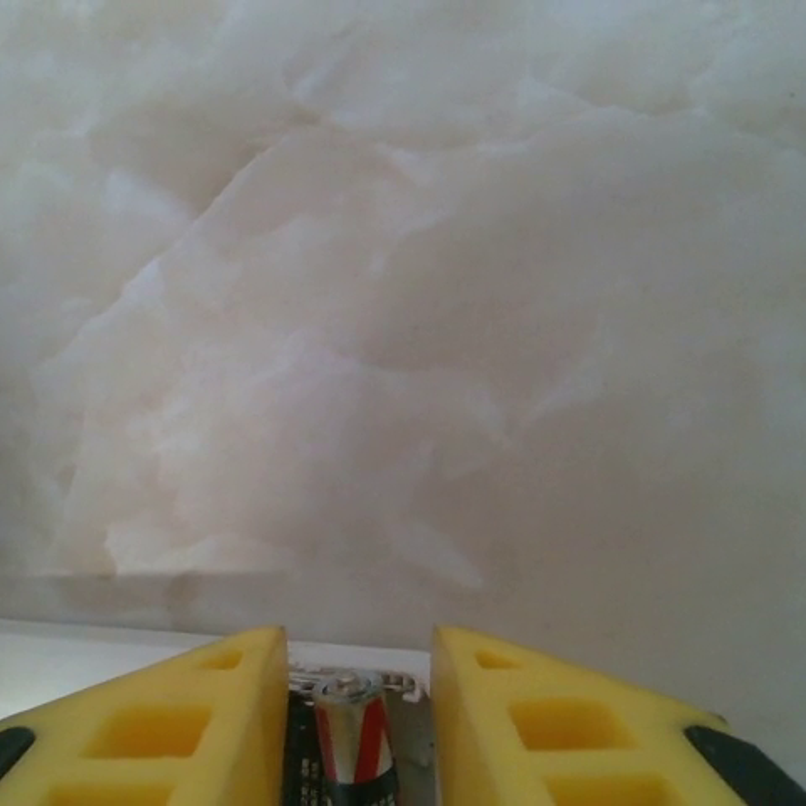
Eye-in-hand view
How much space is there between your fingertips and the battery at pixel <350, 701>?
Roughly 0.6cm.
